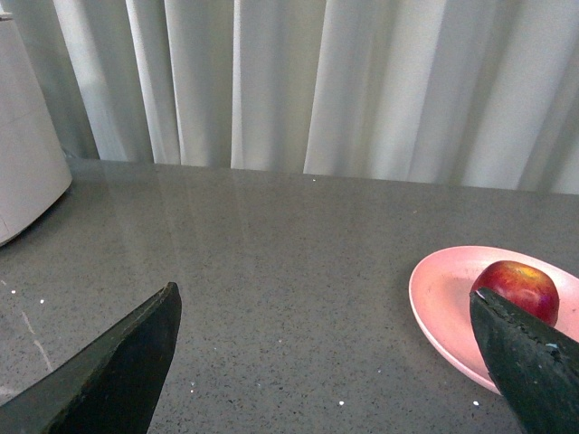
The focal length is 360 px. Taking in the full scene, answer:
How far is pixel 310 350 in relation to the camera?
1.217ft

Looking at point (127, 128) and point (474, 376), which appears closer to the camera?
point (474, 376)

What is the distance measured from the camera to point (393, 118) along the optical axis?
2.163 feet

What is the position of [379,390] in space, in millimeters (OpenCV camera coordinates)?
(84, 156, 333)

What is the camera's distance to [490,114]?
2.086 feet

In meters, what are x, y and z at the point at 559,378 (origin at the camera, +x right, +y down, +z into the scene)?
(0.053, 0.031, 0.070)

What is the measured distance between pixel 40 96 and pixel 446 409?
70.2 centimetres

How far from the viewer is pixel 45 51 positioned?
0.696m

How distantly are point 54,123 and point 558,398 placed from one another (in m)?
0.934

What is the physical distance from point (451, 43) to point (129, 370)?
0.664 m

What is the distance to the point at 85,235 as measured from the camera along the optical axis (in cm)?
55.9

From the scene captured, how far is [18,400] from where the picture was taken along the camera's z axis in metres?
0.061

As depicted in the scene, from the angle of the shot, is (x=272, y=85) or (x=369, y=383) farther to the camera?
(x=272, y=85)

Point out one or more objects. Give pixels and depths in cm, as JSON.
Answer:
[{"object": "apple", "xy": [517, 286], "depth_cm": 35.9}]

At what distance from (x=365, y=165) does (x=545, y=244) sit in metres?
0.337

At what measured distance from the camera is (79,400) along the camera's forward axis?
2.40 inches

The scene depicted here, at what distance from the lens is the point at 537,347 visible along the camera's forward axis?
0.075m

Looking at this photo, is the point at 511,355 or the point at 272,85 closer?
the point at 511,355
